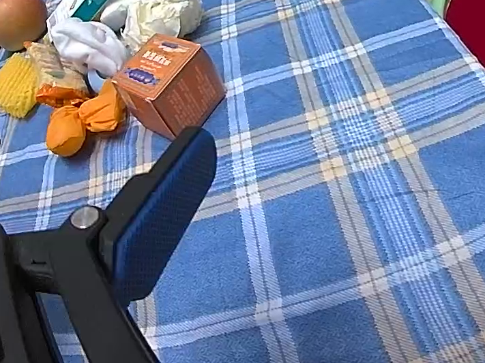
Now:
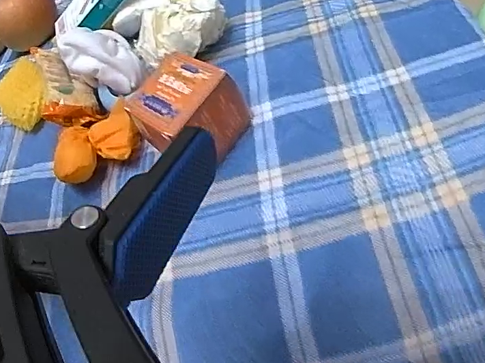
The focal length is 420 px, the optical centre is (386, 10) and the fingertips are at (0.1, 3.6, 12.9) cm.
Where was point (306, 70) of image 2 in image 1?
[274, 50]
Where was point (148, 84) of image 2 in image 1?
[132, 60]
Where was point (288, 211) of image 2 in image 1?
[255, 167]
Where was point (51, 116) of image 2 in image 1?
[44, 98]
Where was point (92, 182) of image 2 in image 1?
[81, 153]
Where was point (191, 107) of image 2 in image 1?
[170, 75]
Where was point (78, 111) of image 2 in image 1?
[69, 93]
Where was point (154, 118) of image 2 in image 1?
[138, 87]
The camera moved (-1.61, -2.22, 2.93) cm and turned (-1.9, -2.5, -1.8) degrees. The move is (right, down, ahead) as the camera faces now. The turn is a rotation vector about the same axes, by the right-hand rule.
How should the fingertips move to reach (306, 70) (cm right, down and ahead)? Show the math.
In image 1: (274, 50)
Lens distortion: small
With the camera's turn undone = (274, 50) rotated by (1.9, 2.5, 1.8) degrees = (293, 32)
Shift in y = 32 − 70 = -38 px
Pixels from centre = 32 − 10 = 22 px
Depth = (focal length × move down − pixels from centre × move ahead) / shift = (420 × (-2.22) − 22 × 2.93) / (-38) = (-932.4 − 64.46) / (-38) = -996.86 / (-38) = 26.2 cm
Right of the camera = (x − centre x) × depth / focal length = (306 − 386) × 26.2 / 420 = -5.0 cm
Down from the camera = (y − centre y) × depth / focal length = (70 − 10) × 26.2 / 420 = 3.7 cm
Offset = (right, down, depth) − fingertips = (-5.0, 3.7, 26.2) − (0.1, 3.6, 12.9) = (-5.1, 0.1, 13.3) cm
Between the fingers? no
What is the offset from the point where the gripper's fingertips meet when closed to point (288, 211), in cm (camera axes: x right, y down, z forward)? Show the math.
In image 1: (255, 167)
Lens distortion: too large to triangulate
Depth ≈ 18.4 cm
Right of the camera ≈ -4.8 cm
Down from the camera ≈ 9.8 cm
Offset = (right, down, depth) − fingertips = (-4.8, 9.8, 18.4) − (0.1, 3.6, 12.9) = (-4.9, 6.2, 5.5) cm
Between the fingers? no
